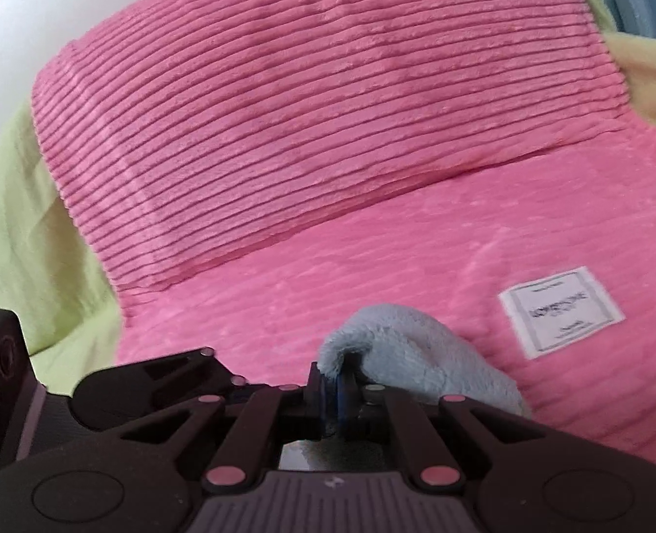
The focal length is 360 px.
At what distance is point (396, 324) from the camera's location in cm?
13.3

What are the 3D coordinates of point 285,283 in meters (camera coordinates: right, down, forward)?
(-0.044, 0.017, 0.378)

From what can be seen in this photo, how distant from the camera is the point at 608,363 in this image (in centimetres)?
16.7

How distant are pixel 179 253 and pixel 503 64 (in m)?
0.49

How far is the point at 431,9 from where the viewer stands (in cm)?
34.6

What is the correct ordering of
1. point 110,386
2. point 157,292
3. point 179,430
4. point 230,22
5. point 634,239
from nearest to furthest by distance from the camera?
point 179,430, point 110,386, point 634,239, point 230,22, point 157,292

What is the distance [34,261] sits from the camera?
1.651 ft

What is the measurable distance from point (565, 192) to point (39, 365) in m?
0.91

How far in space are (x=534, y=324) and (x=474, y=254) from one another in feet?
0.31

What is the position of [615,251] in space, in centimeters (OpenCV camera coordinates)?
(23.1, -1.5, 22.6)

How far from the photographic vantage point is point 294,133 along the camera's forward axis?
39.6 centimetres

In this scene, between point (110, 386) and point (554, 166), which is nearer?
point (110, 386)

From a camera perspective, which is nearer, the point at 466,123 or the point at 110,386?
the point at 110,386

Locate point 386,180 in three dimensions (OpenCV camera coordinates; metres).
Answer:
(0.068, -0.101, 0.415)

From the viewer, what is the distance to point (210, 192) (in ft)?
1.39

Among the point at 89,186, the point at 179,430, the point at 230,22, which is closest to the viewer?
the point at 179,430

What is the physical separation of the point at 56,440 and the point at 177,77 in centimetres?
40.2

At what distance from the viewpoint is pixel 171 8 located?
1.126ft

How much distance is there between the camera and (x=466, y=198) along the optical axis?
1.215ft

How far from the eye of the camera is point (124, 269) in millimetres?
478

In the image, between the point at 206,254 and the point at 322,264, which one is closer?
the point at 322,264

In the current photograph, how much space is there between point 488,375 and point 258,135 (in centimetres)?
36.1

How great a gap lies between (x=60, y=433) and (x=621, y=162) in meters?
0.53
